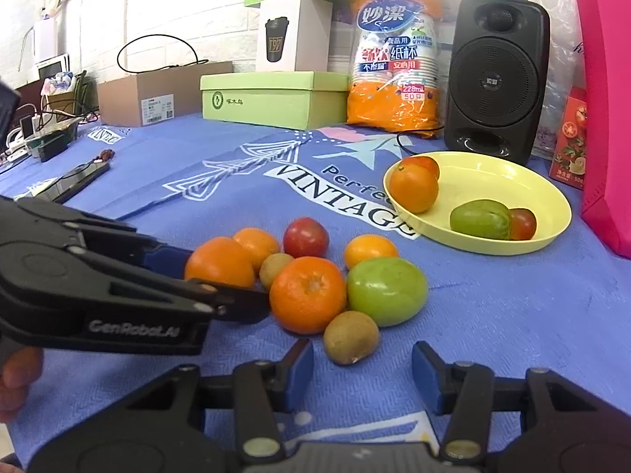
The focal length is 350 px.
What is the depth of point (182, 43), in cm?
82.8
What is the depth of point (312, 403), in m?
0.155
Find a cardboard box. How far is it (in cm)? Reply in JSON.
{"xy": [279, 99], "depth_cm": 54.0}
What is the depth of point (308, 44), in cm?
56.0
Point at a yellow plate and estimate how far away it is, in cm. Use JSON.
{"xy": [469, 176], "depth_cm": 39.6}
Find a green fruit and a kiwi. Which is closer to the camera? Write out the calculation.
Green fruit: at (476, 218), depth ≈ 26.9 cm
Kiwi: at (351, 336), depth ≈ 16.5 cm
Comparison: 16.5 < 26.9
Answer: kiwi
